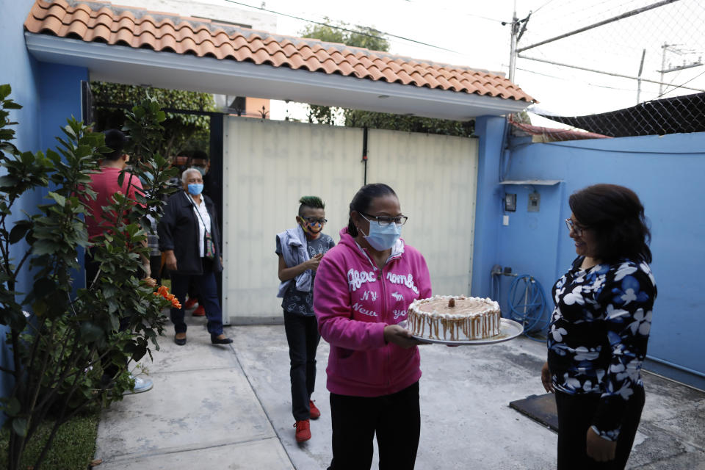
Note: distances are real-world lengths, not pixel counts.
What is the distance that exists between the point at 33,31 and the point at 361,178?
412cm

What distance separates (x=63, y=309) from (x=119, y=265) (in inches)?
12.9

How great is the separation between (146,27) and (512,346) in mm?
5839

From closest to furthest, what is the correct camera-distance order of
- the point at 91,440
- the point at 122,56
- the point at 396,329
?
the point at 396,329 < the point at 91,440 < the point at 122,56

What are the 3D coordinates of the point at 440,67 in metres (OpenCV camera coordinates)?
(1.30, -2.48, 7.34)

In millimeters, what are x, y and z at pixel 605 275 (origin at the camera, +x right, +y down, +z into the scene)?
(1072, 170, 2094)

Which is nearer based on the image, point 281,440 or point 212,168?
point 281,440

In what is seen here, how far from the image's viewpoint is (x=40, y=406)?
2.44 m

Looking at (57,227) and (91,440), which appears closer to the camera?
(57,227)

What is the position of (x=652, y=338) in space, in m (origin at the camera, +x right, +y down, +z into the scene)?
(3.28, 1.14, 5.40)

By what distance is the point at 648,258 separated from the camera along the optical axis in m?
2.17

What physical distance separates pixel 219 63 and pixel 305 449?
4.18 m

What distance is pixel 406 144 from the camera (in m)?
7.28

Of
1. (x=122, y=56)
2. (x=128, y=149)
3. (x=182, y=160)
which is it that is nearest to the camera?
(x=128, y=149)

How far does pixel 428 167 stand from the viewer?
7422mm

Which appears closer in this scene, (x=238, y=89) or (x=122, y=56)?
(x=122, y=56)

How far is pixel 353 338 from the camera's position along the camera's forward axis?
80.2 inches

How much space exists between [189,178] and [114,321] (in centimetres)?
350

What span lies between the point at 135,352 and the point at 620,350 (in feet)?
7.33

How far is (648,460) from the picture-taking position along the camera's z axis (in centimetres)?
356

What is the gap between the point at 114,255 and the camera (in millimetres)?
2316

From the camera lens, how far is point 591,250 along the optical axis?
221 cm

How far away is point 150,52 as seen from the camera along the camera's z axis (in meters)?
5.29
